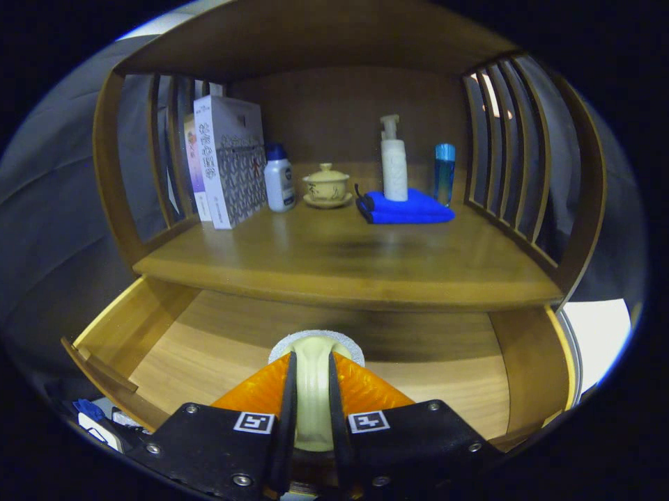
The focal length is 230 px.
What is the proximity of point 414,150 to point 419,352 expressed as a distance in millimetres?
423

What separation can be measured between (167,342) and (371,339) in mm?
287

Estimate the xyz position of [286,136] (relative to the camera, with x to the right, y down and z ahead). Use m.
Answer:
(-0.098, -0.287, 0.432)

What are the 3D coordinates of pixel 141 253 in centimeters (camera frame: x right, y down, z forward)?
(-26.9, 0.1, 23.8)

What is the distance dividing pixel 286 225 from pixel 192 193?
195mm

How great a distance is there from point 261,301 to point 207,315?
0.091 m

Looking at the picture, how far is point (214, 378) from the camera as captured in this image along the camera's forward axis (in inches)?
7.79

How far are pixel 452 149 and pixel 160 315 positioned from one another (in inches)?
21.93

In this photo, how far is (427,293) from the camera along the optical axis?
6.97 inches

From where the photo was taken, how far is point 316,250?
9.86 inches

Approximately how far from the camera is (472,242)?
26.3 cm

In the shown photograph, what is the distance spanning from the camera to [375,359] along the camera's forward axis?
9.02 inches

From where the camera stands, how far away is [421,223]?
32.1cm

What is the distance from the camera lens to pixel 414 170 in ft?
1.438

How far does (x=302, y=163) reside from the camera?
0.461 meters

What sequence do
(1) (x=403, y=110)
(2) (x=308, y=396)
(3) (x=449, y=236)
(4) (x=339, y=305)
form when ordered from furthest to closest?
(1) (x=403, y=110), (3) (x=449, y=236), (4) (x=339, y=305), (2) (x=308, y=396)

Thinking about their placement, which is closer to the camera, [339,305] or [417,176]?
[339,305]

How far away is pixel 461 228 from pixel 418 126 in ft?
0.872

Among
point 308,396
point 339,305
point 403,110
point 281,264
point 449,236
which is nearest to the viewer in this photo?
point 308,396

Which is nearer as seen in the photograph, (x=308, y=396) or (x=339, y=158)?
(x=308, y=396)

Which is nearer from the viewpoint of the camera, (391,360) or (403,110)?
(391,360)

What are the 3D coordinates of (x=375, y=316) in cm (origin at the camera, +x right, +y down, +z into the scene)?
(5.7, 10.2, 29.3)

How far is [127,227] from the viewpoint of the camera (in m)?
0.208
